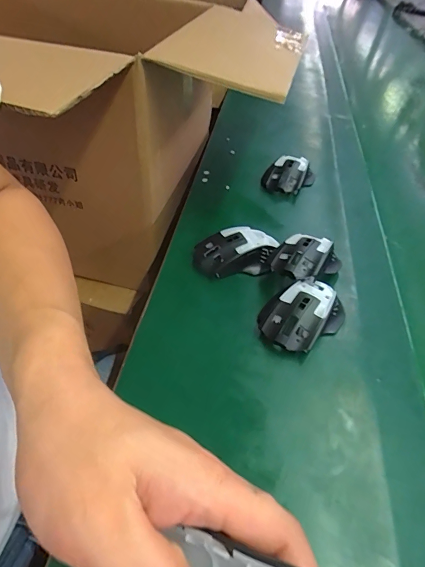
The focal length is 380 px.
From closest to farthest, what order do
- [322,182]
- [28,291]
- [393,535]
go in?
1. [28,291]
2. [393,535]
3. [322,182]

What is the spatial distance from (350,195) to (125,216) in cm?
40.5

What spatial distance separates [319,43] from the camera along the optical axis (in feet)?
4.51

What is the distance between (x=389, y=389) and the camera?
0.37 metres

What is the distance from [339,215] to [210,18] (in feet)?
1.62

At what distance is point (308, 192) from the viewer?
24.81 inches

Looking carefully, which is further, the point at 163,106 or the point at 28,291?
the point at 163,106

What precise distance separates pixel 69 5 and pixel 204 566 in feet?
2.91

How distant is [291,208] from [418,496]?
0.42 meters

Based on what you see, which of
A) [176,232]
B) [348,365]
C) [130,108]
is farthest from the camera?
[176,232]

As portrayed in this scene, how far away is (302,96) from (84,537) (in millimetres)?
1004

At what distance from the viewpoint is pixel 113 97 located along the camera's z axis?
19.03 inches

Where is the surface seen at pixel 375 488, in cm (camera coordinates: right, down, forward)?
(13.2, 16.7, 30.8)

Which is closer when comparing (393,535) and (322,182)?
(393,535)

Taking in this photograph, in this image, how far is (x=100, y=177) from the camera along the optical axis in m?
0.57

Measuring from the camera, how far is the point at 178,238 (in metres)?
0.55

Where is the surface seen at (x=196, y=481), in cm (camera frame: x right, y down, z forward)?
(-0.7, 8.3, 15.8)

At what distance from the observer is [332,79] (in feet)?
3.78

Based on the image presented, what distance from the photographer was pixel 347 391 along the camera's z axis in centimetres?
36.8

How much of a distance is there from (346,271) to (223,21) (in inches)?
21.88

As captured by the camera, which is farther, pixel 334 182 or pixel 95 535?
pixel 334 182

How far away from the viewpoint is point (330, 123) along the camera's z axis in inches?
34.07

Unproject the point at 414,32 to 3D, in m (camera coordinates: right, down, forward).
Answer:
(0.697, -0.863, 1.303)
